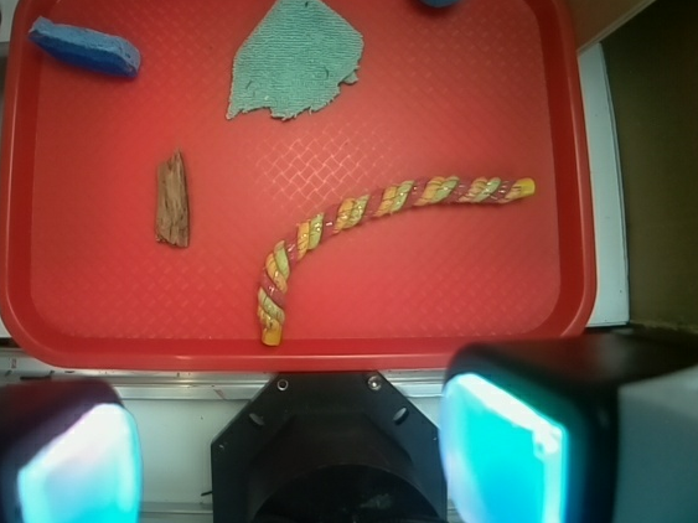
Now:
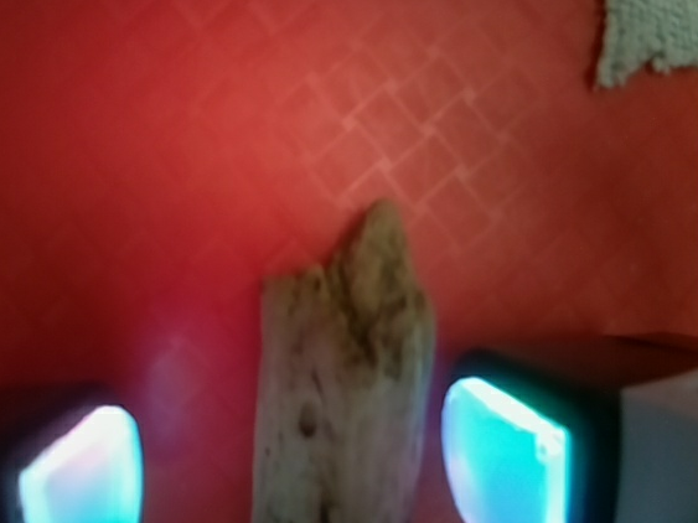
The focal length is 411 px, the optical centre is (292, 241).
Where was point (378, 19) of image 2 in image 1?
[181, 109]
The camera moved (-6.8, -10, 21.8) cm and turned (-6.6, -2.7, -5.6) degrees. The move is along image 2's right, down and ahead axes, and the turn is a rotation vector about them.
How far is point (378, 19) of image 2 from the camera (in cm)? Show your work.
In image 1: (181, 109)
Lens distortion: small
With the camera's turn undone = (181, 109) rotated by (6.6, 2.7, 5.6) degrees = (213, 47)
Disparity in x = 213 − 378 = -165 px
Pixels from centre = 213 − 292 = -79 px
Depth = (focal length × move right − pixels from centre × move ahead) / disparity = (411 × (-6.8) − (-79) × 21.8) / (-165) = (-2794.8 − (-1722.2)) / (-165) = -1072.6 / (-165) = 6.5 cm
